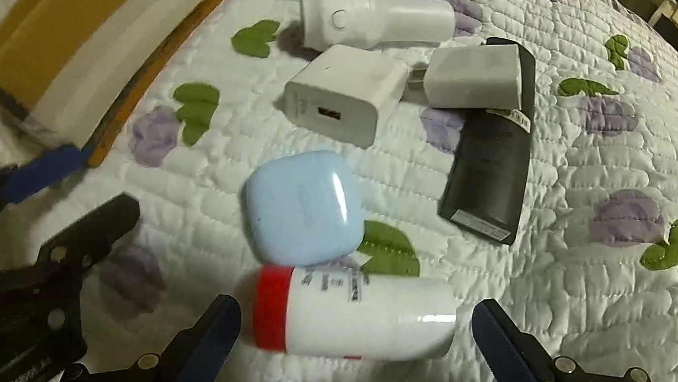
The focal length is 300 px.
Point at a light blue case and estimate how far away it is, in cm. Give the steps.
Position in the image: (302, 209)
Edges: (244, 221), (361, 198)
Size in pixels = √((361 - 244)² + (221 - 198)²) = 119 px
Actual size ≈ 5.4 cm
Depth = focal length × actual size / size in pixels = 300 × 5.4 / 119 = 13.6 cm
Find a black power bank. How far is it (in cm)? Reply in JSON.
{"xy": [493, 169], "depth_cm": 14.0}
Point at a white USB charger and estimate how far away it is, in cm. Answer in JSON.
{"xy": [343, 98], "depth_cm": 12.9}
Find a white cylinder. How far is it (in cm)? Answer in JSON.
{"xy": [373, 20], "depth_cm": 15.2}
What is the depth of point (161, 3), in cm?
12.5
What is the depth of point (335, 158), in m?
0.131
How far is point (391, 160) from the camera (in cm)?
14.9
